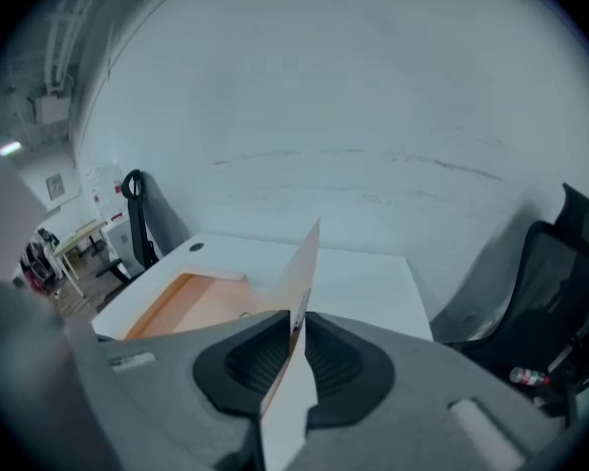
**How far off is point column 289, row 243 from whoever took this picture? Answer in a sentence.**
Measured from the camera, point column 289, row 243 is 57.6 cm away.

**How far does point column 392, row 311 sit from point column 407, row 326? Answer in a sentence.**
The distance from point column 407, row 326 to point column 392, row 311 is 4.7 cm.

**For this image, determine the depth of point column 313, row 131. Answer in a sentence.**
Point column 313, row 131 has a depth from the camera of 36.8 cm.

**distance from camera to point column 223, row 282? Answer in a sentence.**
Seen from the camera, point column 223, row 282 lies at a depth of 40.7 cm.

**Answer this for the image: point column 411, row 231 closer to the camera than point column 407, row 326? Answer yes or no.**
No

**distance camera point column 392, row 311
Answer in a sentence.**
The camera sees point column 392, row 311 at a depth of 28.9 cm.

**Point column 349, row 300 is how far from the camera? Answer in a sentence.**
The picture puts point column 349, row 300 at a depth of 33.6 cm.

